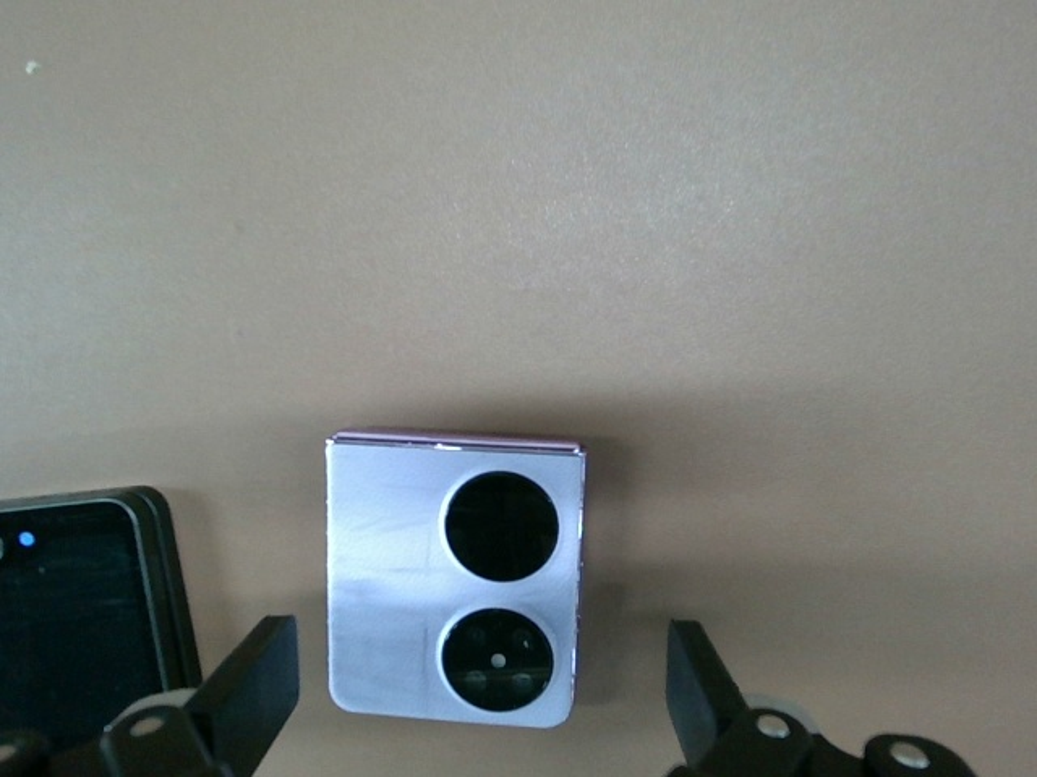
**To bring the lilac phone near 454,577 toward the small black phone near 89,591, should the gripper drag it leftward in the image? Format: JSON**
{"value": "yes"}

**Suppose the small black phone near 89,591 is centered in the frame; which way should the camera turn to center the lilac phone near 454,577 instead, right or left? Format: JSON**
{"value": "right"}

